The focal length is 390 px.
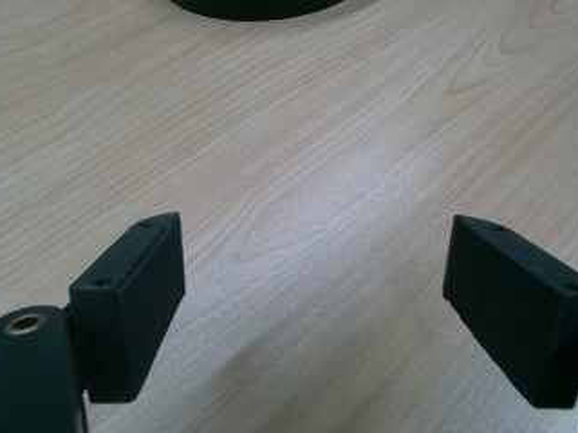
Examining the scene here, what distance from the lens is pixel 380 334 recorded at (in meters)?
0.125

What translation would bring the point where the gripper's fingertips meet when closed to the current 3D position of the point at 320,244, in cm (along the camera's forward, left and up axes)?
(2.9, -0.5, -0.3)

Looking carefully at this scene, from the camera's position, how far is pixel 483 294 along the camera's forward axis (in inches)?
3.39

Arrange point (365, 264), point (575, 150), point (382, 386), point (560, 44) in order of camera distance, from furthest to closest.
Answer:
1. point (560, 44)
2. point (575, 150)
3. point (365, 264)
4. point (382, 386)

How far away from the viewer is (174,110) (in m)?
0.187

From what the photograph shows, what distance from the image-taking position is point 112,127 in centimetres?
18.1

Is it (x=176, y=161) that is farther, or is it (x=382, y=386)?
(x=176, y=161)

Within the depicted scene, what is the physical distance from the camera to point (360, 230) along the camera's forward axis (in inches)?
5.76

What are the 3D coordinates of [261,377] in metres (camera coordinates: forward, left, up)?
(0.118, 0.009, -0.049)

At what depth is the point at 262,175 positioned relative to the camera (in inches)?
6.38

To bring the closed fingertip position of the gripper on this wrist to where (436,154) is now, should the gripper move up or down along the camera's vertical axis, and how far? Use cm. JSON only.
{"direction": "up", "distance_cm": 3.4}

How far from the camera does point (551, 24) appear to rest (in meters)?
0.215

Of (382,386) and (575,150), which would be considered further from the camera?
(575,150)

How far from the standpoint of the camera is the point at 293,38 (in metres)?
0.217

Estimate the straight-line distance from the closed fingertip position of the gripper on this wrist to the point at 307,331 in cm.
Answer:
3.1

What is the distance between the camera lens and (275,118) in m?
0.181

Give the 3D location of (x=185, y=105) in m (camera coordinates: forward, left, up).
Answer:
(0.188, 0.050, 0.054)

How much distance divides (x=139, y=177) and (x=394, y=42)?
0.150 metres

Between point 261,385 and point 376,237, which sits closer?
point 261,385

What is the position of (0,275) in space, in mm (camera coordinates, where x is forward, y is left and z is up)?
(139, 106, -22)

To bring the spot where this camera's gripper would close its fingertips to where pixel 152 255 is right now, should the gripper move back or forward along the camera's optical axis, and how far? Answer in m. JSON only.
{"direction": "back", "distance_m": 0.035}

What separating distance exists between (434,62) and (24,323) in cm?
20.5

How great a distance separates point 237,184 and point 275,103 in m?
0.051

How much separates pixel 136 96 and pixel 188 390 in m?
0.144

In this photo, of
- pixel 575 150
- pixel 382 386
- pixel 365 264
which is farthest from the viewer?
pixel 575 150

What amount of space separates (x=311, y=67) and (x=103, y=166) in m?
0.112

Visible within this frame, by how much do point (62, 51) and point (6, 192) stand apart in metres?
0.101
